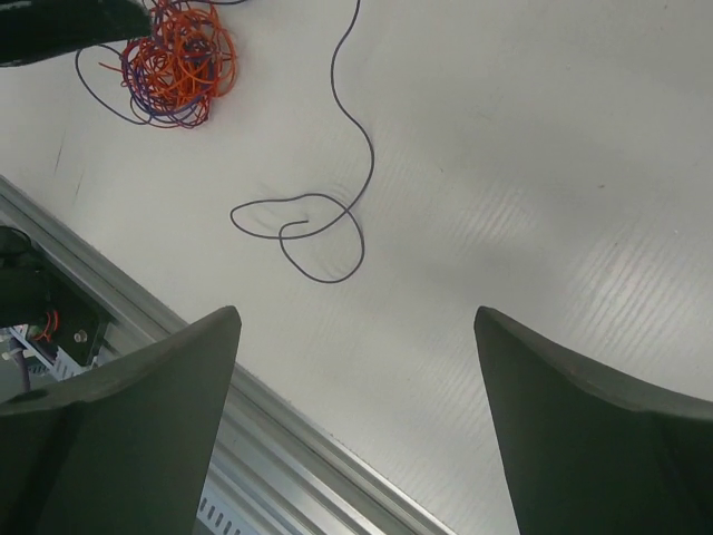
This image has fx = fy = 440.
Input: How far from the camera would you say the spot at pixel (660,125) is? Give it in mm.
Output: 257 mm
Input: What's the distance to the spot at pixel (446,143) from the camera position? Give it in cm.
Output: 30.2 cm
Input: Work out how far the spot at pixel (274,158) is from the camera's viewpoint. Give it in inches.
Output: 13.9 in
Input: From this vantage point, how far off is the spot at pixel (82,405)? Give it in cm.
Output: 6.7 cm
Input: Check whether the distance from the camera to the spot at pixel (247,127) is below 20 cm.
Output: no
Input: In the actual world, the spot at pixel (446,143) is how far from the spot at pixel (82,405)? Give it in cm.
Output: 27.8 cm
